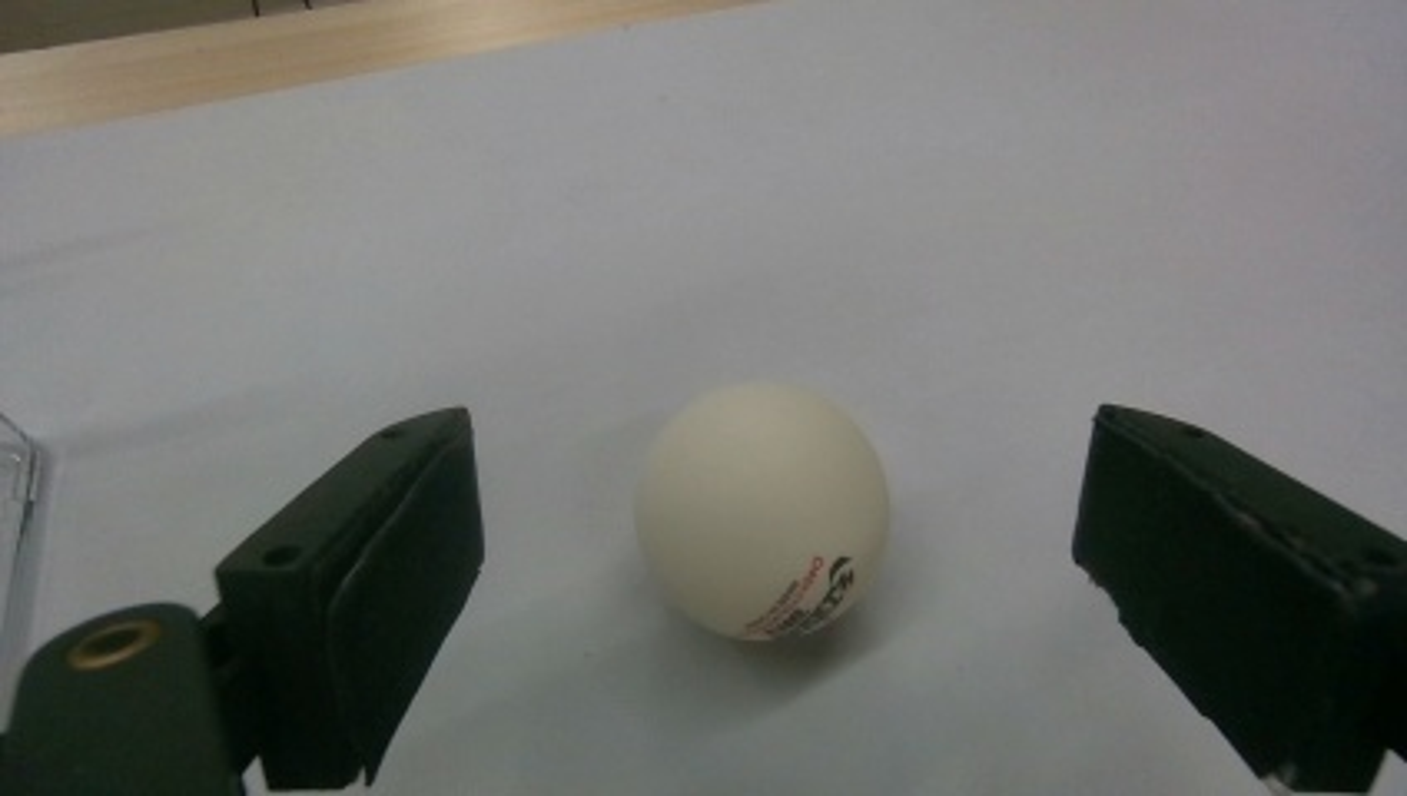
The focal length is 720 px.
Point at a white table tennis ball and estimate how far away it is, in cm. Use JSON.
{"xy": [764, 492], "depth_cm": 10.0}
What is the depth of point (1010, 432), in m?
0.15
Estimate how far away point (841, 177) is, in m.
0.20
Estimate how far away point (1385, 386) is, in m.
0.16
